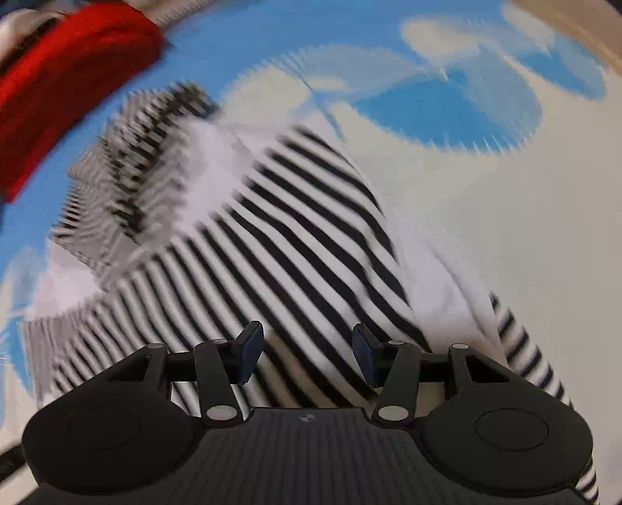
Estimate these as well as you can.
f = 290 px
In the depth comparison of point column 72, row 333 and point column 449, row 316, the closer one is point column 449, row 316.
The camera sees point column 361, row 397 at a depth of 15.6 cm.
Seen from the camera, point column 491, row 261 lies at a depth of 17.7 cm.
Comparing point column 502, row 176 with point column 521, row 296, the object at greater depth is point column 502, row 176.
